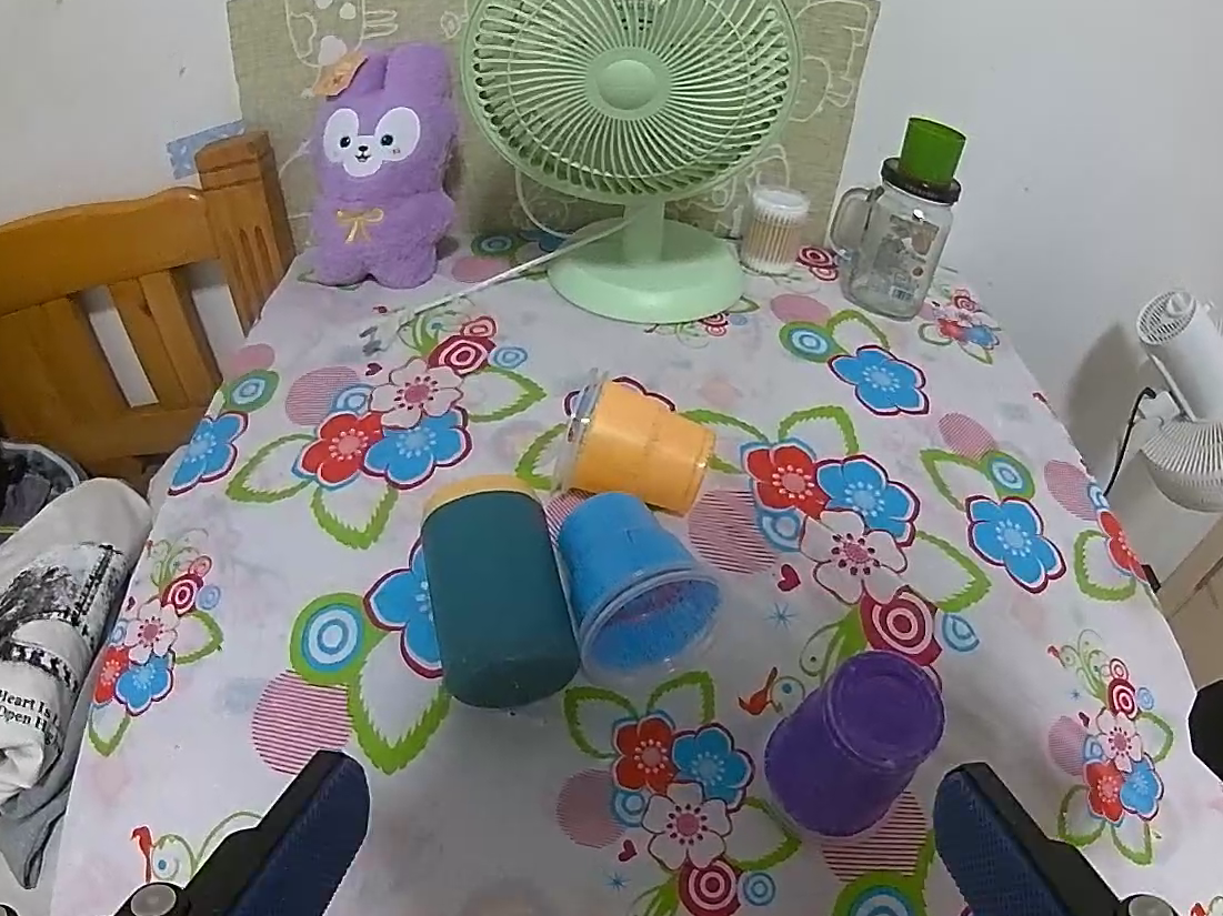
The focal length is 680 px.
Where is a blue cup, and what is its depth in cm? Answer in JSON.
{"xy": [618, 565], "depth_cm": 31.2}
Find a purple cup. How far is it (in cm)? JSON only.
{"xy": [859, 736], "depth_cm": 25.1}
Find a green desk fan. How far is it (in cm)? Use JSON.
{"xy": [630, 54], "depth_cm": 32.9}
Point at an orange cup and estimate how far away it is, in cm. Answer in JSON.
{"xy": [624, 441], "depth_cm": 37.0}
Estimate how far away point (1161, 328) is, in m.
0.607
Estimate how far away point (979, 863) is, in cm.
9.2
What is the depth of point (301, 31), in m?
0.421
